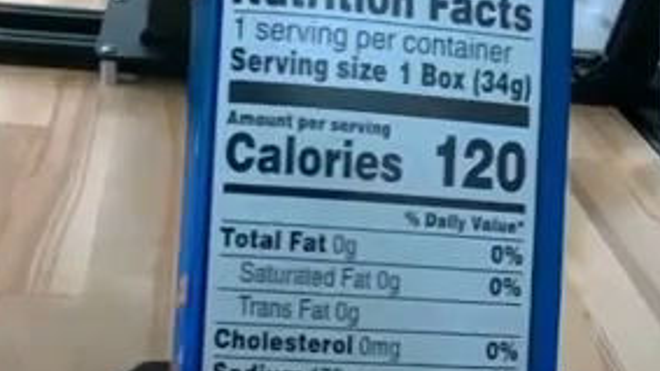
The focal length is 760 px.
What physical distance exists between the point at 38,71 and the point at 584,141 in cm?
42.1

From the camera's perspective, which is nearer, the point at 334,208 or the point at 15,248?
the point at 334,208

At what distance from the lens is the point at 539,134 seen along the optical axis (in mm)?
89

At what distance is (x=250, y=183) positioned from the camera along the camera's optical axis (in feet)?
0.270

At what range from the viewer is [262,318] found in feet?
0.266

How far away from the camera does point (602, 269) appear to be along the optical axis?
461 mm

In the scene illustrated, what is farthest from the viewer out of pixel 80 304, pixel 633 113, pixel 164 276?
pixel 633 113

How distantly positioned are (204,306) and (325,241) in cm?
1.5

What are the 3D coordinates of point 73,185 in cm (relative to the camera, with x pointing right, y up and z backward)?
(-15.6, 0.0, -45.0)

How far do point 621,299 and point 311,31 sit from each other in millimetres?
399

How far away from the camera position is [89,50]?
577 mm

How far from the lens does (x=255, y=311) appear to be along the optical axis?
81 mm

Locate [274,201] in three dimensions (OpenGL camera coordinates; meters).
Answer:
(-0.006, -0.002, -0.083)

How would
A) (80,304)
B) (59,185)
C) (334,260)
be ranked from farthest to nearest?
(59,185), (80,304), (334,260)

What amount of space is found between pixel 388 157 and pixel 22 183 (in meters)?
0.406

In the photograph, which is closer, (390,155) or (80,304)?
(390,155)

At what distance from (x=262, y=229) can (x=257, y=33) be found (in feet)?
0.070

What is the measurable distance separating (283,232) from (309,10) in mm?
25

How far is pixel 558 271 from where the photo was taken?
0.288 ft

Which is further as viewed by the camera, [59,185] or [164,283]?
[59,185]

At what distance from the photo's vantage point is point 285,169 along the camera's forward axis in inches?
3.28

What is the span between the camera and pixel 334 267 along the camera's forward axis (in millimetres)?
83

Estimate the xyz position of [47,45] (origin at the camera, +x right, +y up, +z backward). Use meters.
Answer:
(-0.214, 0.105, -0.571)
